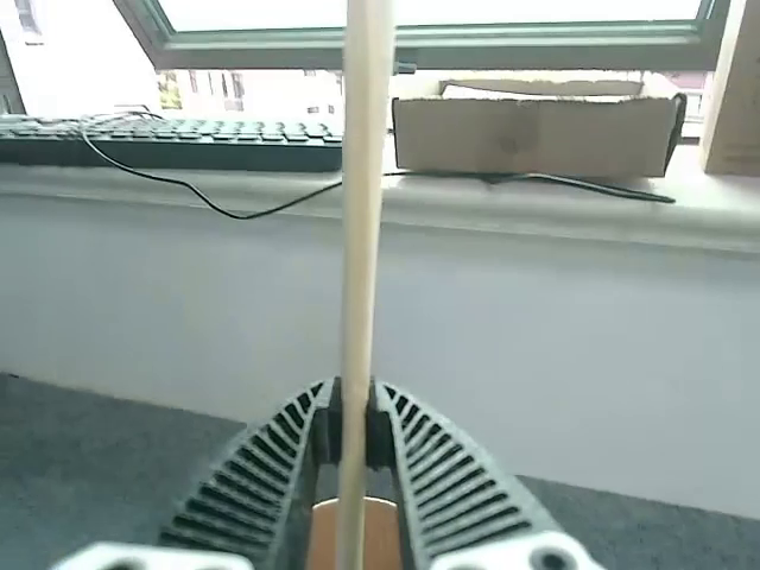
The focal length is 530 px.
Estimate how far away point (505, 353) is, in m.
0.438
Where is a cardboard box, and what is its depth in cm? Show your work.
Pixel: (534, 125)
Edge pixels: (394, 125), (681, 125)
Span in the image = 681 - 394 = 287 px
Actual span ≈ 17.9 cm
Distance = focal length * actual span / span in the image = 530 * 17.9 / 287 = 33.1 cm
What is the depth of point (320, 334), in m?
0.487
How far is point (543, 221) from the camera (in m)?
0.359
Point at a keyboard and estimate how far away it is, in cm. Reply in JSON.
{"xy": [168, 130], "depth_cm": 44.9}
